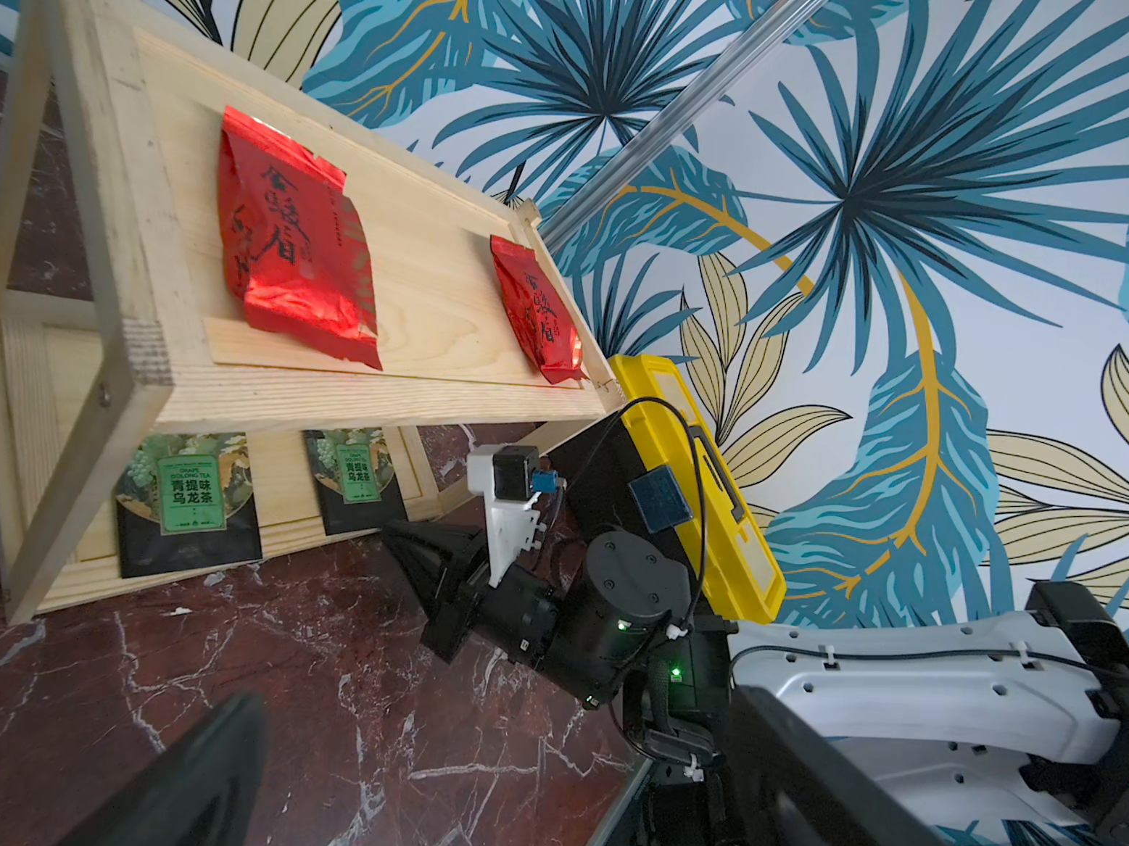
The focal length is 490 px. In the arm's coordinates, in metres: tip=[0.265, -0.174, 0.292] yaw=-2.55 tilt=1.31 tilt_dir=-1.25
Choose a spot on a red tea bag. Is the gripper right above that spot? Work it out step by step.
Red tea bag: at (291, 225)
Going straight down, the gripper lands at: (95, 821)
Offset right in the picture ≈ -0.067 m (measured parallel to the ground, though from here the point appears right of the landing spot)
Offset up in the picture ≈ 0.153 m
Picture right, in the arm's axes = (cos(yaw), sin(yaw)) = (cos(-2.55), sin(-2.55)) = (-0.830, -0.558)
Picture up, in the arm's axes = (-sin(yaw), cos(yaw)) = (0.558, -0.830)
Move = offset right × picture right + offset up × picture up = -0.067 × (-0.830, -0.558) + 0.153 × (0.558, -0.830) = (0.141, -0.090) m
Goal = tip + move = (0.265, -0.174) + (0.141, -0.090) = (0.406, -0.264) m
Length of the move = √(0.141² + (-0.090)²) = 0.167 m
Lined up (within 0.02 m)? 0.167 ≥ 0.02, so no
